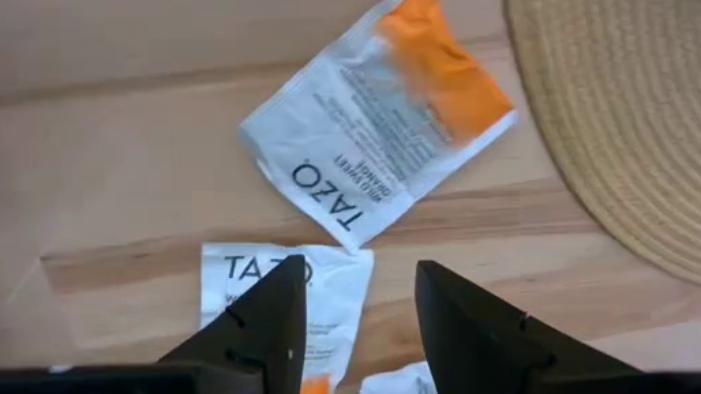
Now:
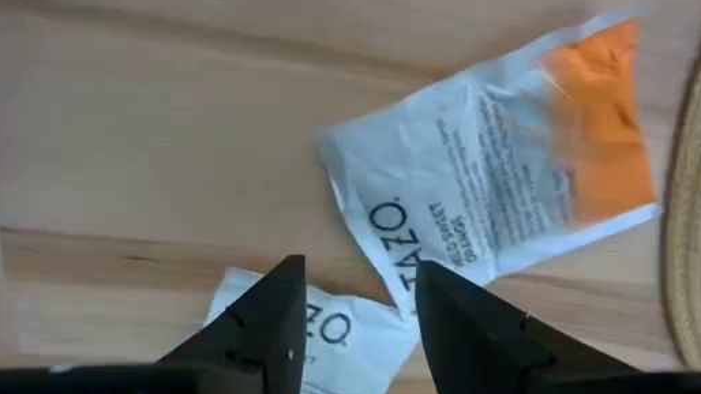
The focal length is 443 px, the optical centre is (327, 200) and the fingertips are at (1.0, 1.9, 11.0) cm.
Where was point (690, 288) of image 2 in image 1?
[583, 172]
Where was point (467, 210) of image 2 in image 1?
[366, 155]
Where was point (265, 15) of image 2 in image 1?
[170, 58]
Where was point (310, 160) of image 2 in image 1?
[235, 150]
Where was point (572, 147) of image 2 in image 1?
[422, 86]
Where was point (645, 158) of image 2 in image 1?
[487, 77]
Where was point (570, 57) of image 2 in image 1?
[393, 22]
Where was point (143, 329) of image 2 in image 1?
[157, 310]
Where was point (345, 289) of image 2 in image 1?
[298, 241]
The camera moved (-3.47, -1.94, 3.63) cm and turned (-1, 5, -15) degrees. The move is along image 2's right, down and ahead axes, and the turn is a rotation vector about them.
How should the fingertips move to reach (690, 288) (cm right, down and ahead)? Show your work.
Match in image 1: (583, 172)
Lens distortion: small
With the camera's turn undone = (583, 172) rotated by (1, -5, 15) degrees = (534, 225)
Disparity in x = 534 - 690 = -156 px
Pixels from centre = 534 - 327 = 207 px
Depth = (focal length * move right - pixels from centre * move ahead) / disparity = (443 * (-3.47) - 207 * 3.63) / (-156) = (-1537.21 - 751.41) / (-156) = -2288.62 / (-156) = 14.7 cm
Right of the camera: about 12.2 cm
Down from the camera: about 2.9 cm
Offset = (right, down, depth) - fingertips = (12.2, 2.9, 14.7) - (1.0, 1.9, 11.0) = (11.2, 1.0, 3.7) cm
If I closed now, would that point be between the fingertips? no
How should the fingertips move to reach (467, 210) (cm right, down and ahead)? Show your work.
Match in image 1: (366, 155)
Lens distortion: small
With the camera's turn undone = (366, 155) rotated by (1, -5, 15) degrees = (339, 154)
Disparity in x = 339 - 467 = -128 px
Pixels from centre = 339 - 327 = 12 px
Depth = (focal length * move right - pixels from centre * move ahead) / disparity = (443 * (-3.47) - 12 * 3.63) / (-128) = (-1537.21 - 43.56) / (-128) = -1580.77 / (-128) = 12.3 cm
Right of the camera = (x - centre x) * depth / focal length = (467 - 327) * 12.3 / 443 = 3.9 cm
Down from the camera = (y - centre y) * depth / focal length = (210 - 200) * 12.3 / 443 = 0.3 cm
Offset = (right, down, depth) - fingertips = (3.9, 0.3, 12.3) - (1.0, 1.9, 11.0) = (2.9, -1.6, 1.3) cm
If I closed now, would that point be between the fingertips? no
